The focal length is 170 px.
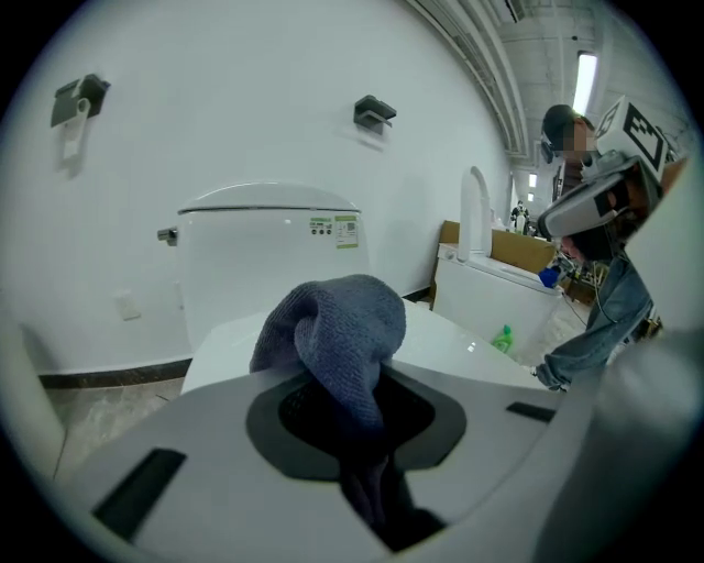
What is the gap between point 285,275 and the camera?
0.980ft

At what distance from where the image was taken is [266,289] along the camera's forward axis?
27.9cm

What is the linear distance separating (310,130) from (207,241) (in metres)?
0.56

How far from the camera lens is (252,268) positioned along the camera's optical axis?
0.849 ft

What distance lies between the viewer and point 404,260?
1.03 metres

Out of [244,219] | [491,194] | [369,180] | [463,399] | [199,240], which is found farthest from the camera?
[491,194]

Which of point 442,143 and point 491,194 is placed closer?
point 442,143

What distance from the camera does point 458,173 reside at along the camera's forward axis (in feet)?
3.75

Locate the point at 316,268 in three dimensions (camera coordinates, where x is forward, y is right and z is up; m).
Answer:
(0.335, -0.074, 0.021)

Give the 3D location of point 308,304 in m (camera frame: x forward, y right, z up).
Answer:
(0.081, -0.022, -0.012)

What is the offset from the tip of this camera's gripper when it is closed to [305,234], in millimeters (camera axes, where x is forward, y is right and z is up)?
(202, -100, 141)

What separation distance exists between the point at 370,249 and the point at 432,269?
0.77 m

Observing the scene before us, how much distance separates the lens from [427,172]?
906 mm

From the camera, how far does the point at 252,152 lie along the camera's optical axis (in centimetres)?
40.1

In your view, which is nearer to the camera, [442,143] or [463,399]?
[463,399]

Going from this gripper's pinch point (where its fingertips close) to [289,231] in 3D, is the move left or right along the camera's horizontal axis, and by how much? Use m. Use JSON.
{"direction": "left", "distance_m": 0.125}

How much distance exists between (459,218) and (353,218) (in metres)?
1.50

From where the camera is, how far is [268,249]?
27.3 cm

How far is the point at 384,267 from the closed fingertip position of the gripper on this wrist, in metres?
0.86

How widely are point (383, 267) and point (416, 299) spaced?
528mm

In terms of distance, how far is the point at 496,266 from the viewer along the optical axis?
0.68m

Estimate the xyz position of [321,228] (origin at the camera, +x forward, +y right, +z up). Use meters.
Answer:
(0.329, -0.063, 0.105)

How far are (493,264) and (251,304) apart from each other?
1.04 meters

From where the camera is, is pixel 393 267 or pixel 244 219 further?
pixel 393 267

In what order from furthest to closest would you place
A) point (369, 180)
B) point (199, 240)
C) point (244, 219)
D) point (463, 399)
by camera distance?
1. point (369, 180)
2. point (244, 219)
3. point (199, 240)
4. point (463, 399)

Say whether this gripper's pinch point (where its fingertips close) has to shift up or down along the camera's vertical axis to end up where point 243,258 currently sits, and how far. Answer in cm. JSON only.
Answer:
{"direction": "up", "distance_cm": 8.7}

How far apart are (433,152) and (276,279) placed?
125.2 cm
